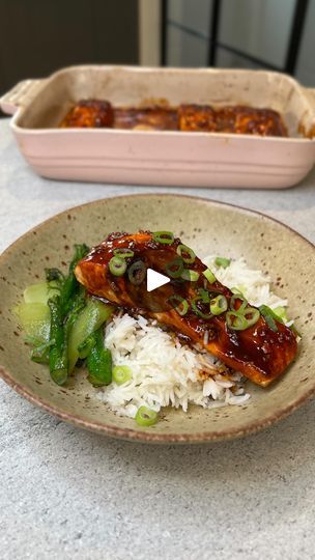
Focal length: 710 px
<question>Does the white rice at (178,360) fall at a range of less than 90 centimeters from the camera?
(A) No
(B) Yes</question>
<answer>(B)</answer>
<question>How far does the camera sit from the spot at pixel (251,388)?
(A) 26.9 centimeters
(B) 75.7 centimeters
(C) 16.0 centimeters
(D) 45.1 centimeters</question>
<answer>(D)</answer>
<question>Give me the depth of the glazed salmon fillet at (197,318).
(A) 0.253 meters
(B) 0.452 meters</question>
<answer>(B)</answer>
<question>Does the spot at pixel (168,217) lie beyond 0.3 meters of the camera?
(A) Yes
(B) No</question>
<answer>(A)</answer>
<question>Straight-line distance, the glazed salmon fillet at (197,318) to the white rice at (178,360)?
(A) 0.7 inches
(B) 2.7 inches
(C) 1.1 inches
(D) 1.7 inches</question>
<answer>(C)</answer>
